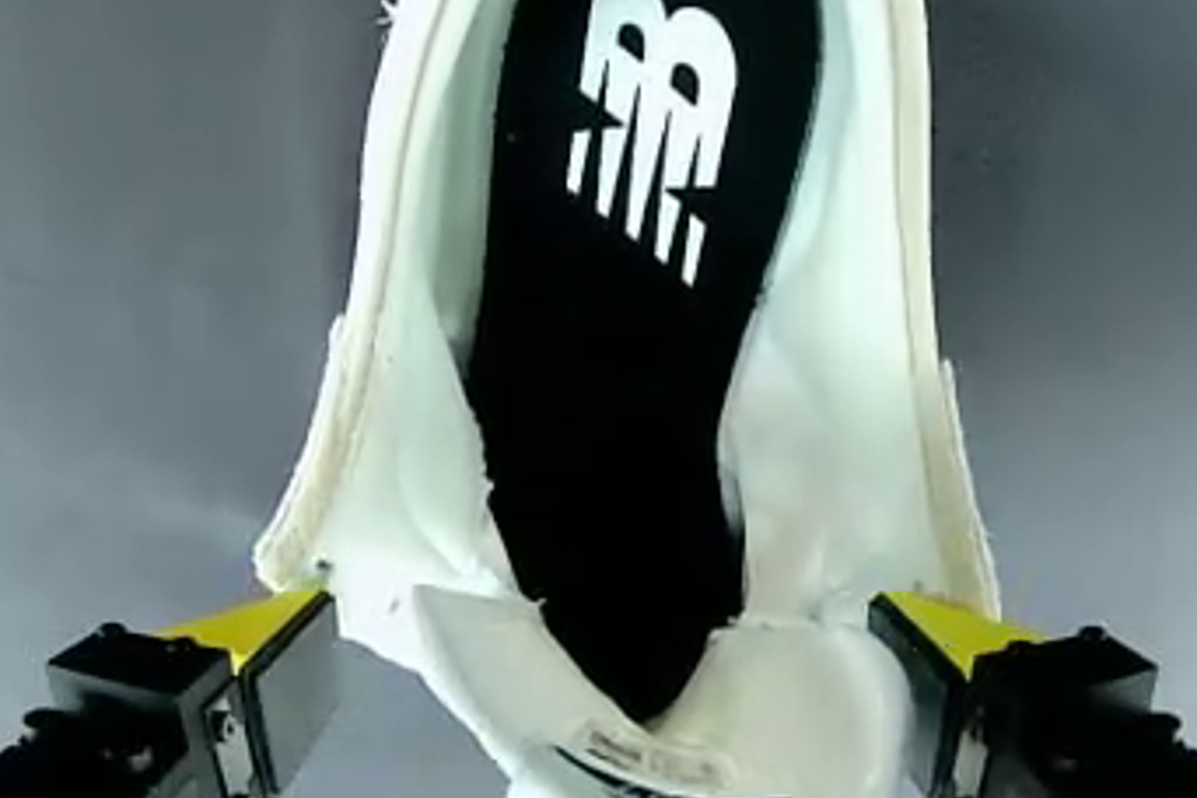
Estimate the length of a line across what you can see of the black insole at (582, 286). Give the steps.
True size ≈ 5.6 cm
Endpoints: (482, 271), (755, 313)
Size in the image = √((755 - 482)² + (313 - 271)²) = 276 px
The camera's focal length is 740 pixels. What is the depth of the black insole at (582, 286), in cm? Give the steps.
Distance from the camera = focal length × true size / size in the image = 740 × 5.6 / 276 = 15.0 cm
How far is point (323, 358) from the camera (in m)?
0.195
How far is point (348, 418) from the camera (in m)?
0.101
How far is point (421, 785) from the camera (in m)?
0.280
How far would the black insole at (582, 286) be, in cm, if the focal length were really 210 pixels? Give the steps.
Distance from the camera = focal length × true size / size in the image = 210 × 5.6 / 276 = 4.3 cm
